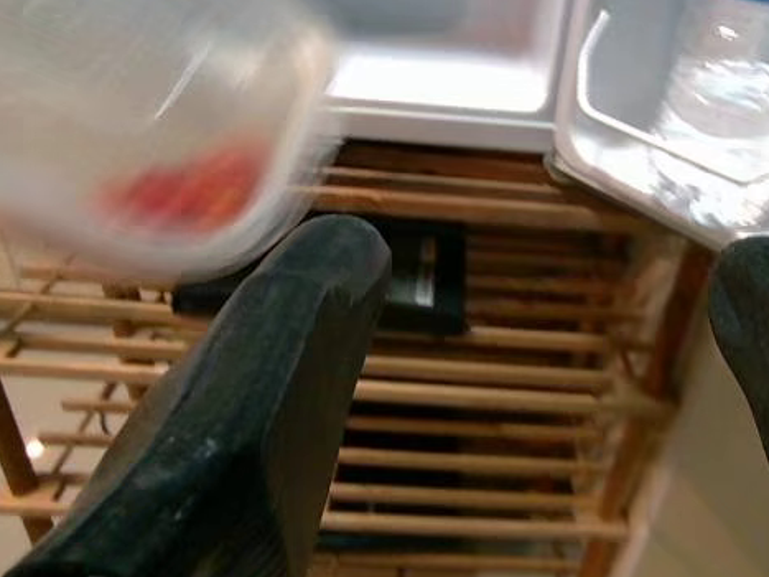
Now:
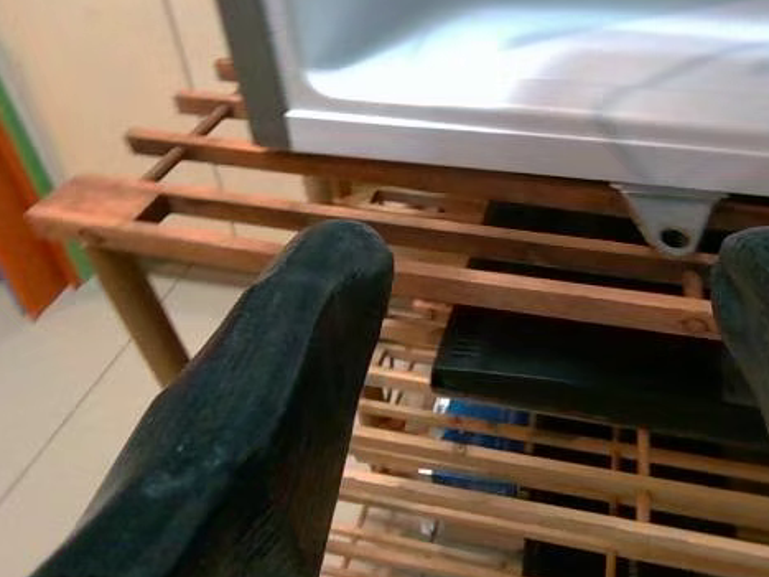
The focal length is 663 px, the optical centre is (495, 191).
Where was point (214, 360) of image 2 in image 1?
on the gripper
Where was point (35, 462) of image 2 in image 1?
out of view
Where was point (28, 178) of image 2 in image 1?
out of view
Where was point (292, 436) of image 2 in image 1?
on the gripper
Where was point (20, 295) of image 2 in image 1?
out of view
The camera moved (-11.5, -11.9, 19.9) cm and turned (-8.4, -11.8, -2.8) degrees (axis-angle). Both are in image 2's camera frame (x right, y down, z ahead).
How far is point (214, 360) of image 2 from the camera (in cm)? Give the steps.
In image 1: it moves with the camera, so can't triangulate
Depth ≈ 6.4 cm
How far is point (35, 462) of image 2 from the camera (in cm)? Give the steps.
In image 1: out of view, so can't triangulate
Depth ≈ 89.3 cm
